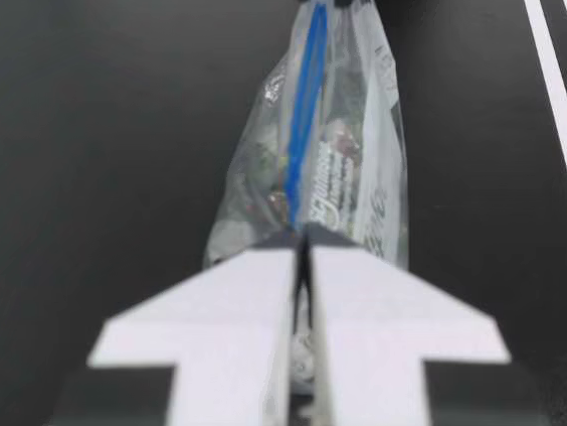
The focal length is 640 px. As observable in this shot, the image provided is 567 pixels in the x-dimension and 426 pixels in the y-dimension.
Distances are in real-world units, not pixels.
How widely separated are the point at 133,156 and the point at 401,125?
0.141 metres

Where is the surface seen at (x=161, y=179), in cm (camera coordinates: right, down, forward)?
(-6.2, -1.7, 32.8)

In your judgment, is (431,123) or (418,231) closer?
(418,231)

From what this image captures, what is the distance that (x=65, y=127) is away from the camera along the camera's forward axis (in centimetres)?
35.3

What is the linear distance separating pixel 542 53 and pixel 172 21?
9.32 inches

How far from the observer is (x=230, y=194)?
0.297 meters

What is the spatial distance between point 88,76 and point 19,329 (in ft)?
0.556

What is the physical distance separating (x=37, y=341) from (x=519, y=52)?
1.049 ft

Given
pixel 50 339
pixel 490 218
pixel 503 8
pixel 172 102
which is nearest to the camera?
pixel 50 339

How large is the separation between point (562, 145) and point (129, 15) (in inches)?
11.03

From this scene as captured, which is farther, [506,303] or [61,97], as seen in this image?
[61,97]

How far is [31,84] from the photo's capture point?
37.6 centimetres

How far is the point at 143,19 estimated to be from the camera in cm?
41.8

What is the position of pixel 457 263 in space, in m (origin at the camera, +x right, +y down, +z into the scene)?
(0.080, 0.023, 0.293)

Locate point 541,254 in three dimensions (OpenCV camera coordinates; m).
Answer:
(0.120, 0.019, 0.297)

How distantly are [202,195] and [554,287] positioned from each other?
0.171 meters

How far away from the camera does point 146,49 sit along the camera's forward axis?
397 mm

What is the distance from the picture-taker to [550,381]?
0.840ft

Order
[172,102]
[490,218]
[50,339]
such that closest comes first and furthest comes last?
[50,339] < [490,218] < [172,102]

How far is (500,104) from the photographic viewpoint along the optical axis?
366 millimetres

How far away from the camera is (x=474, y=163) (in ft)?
1.099

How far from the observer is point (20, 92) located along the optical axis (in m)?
0.372

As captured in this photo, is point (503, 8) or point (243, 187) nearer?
point (243, 187)
